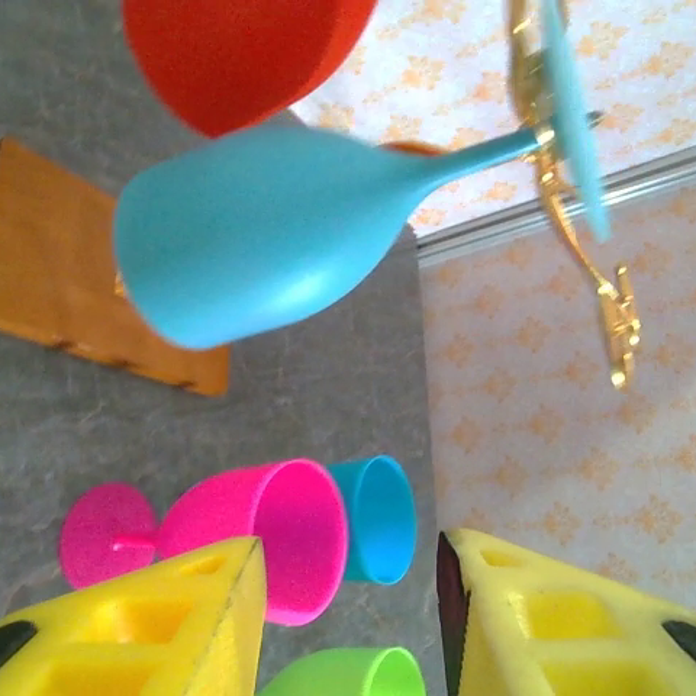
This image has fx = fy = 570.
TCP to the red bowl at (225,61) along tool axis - 20.4 cm
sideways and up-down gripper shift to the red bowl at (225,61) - Left 5.7 cm and up 7.7 cm
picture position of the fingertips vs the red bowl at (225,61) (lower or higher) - Lower
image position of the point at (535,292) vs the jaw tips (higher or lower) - Higher
